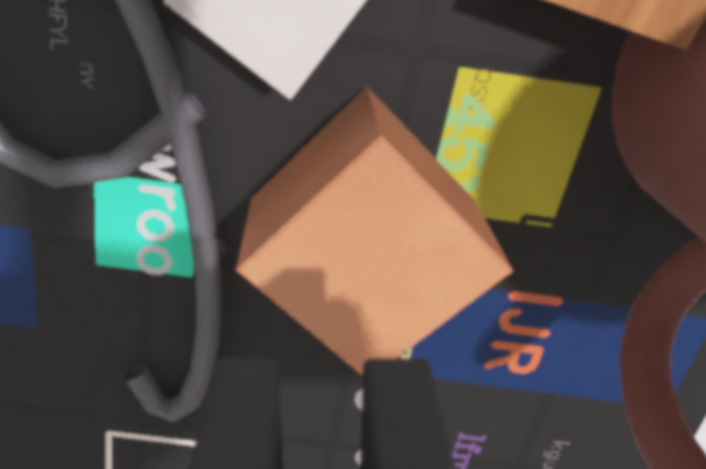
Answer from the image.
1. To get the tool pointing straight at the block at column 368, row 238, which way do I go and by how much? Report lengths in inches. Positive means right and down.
[+0.4, -0.3]
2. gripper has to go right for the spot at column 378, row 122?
yes
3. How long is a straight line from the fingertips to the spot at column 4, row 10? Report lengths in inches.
4.7
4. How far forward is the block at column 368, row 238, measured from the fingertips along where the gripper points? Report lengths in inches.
1.8
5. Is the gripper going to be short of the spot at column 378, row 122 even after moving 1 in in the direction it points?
yes
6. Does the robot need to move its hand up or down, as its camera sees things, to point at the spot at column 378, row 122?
up
